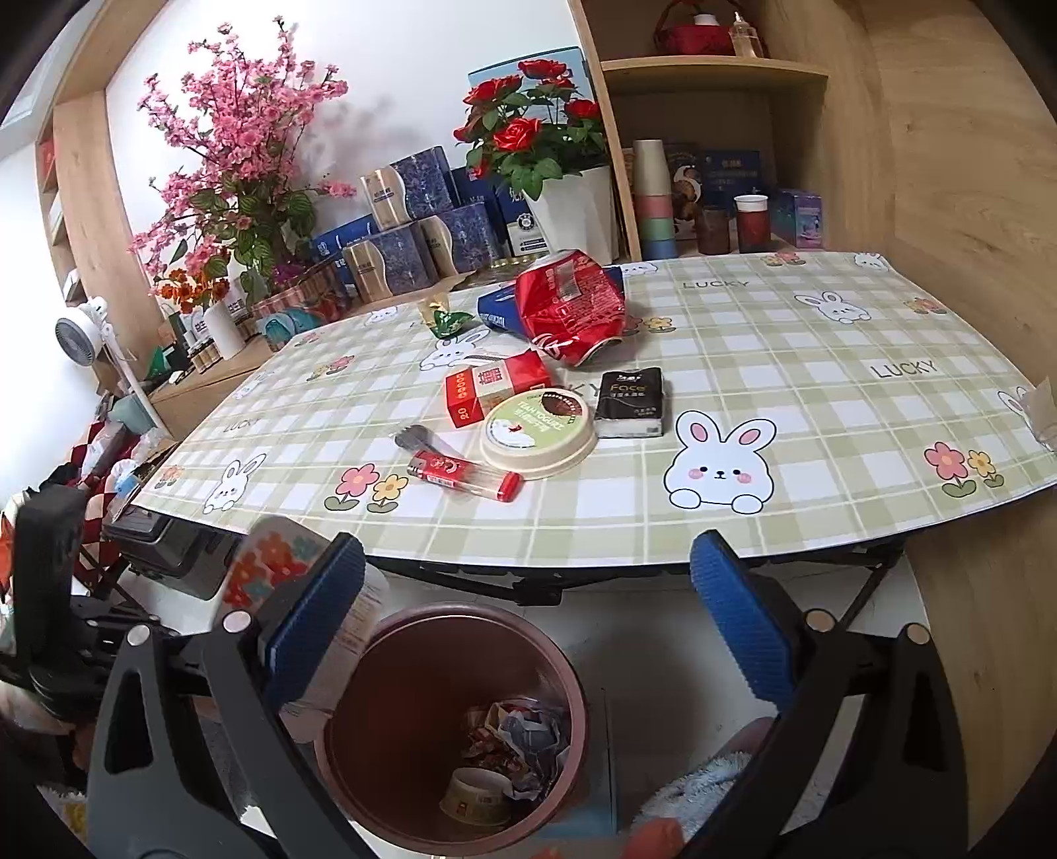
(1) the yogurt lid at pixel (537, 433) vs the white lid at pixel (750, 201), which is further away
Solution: white lid
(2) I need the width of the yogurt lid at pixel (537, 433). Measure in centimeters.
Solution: 8.0
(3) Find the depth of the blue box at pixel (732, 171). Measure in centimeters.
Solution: 71.7
